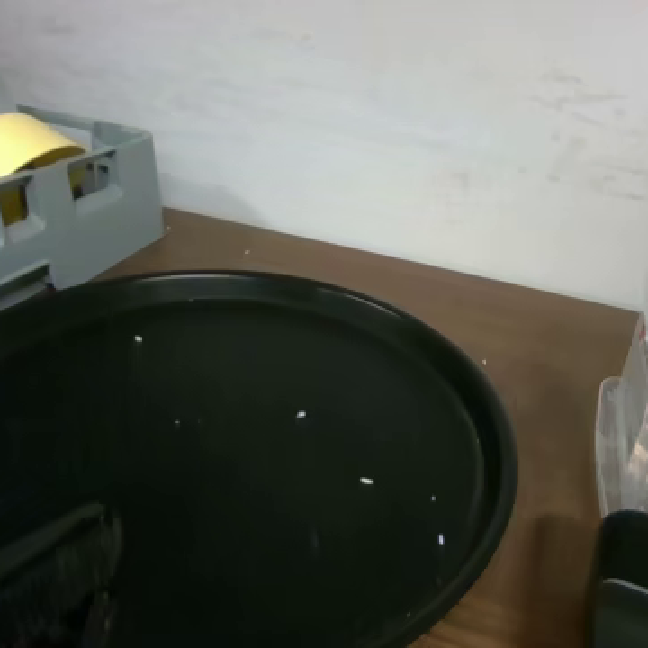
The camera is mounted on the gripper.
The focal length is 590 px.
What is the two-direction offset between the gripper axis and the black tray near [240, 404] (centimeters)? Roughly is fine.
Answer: left 10 and down 14
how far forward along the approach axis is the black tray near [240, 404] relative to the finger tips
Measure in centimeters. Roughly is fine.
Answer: 25
